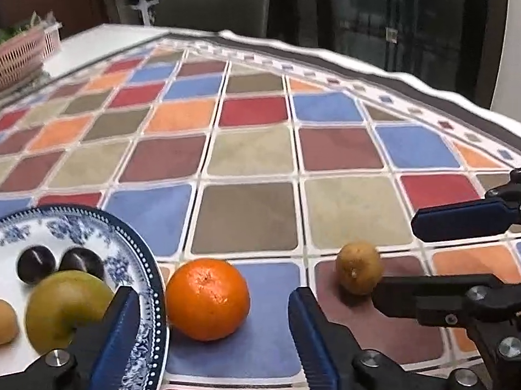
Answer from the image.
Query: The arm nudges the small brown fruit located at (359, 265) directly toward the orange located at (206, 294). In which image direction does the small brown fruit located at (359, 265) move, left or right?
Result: left
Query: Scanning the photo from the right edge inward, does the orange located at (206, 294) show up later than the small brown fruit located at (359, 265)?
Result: yes
